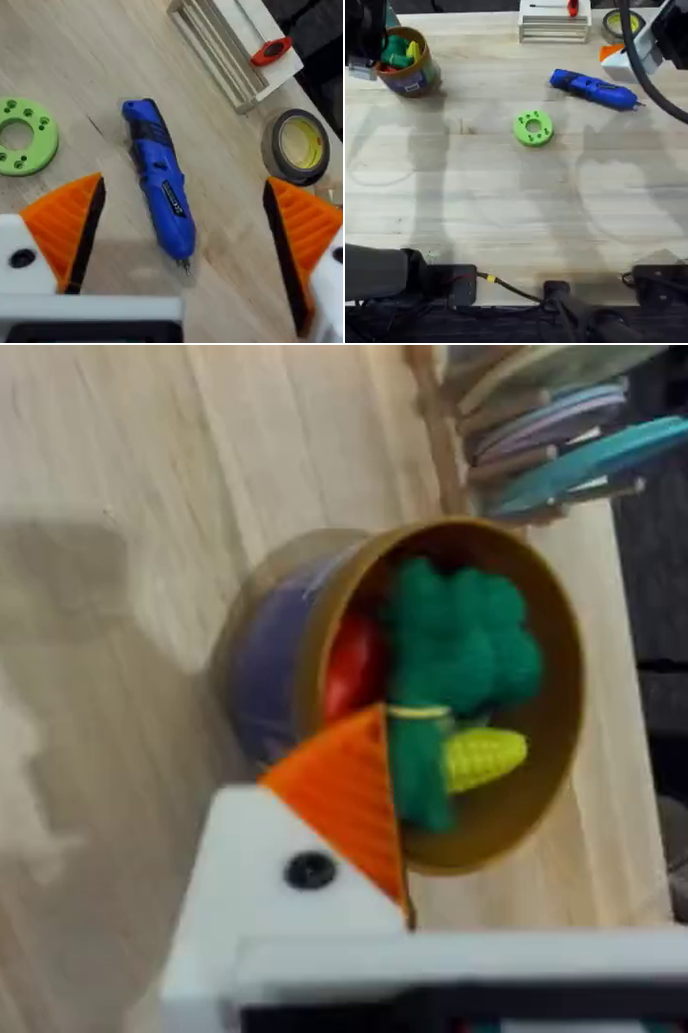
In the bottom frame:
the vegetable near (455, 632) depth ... 26.5 centimetres
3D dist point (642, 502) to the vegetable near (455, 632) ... 188.6 centimetres
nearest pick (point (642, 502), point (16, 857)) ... point (16, 857)
